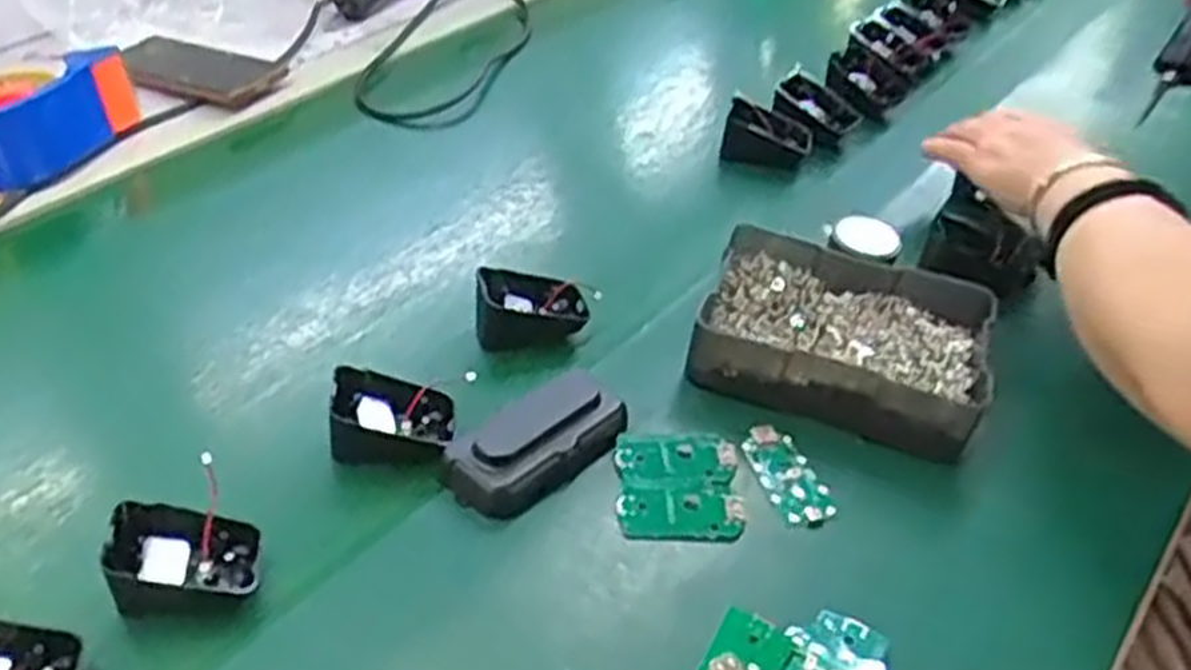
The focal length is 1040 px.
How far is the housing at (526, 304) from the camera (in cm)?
65.1
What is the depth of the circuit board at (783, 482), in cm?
55.8
